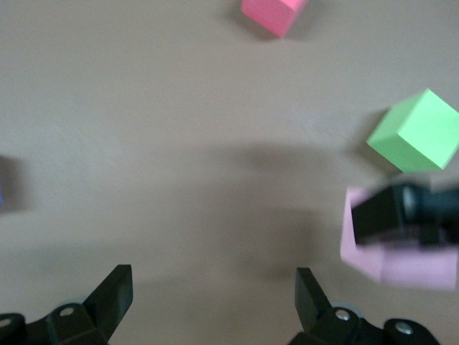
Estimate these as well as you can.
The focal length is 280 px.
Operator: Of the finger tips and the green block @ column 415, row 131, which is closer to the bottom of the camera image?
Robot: The finger tips.
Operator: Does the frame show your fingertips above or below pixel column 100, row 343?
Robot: Above.
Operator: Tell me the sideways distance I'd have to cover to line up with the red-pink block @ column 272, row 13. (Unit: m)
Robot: 0.057 metres right.
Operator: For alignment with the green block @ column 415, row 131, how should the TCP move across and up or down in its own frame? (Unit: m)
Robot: 0.202 metres right and 0.097 metres up.
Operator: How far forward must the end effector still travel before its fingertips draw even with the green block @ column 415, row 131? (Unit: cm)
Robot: 13.3 centimetres.
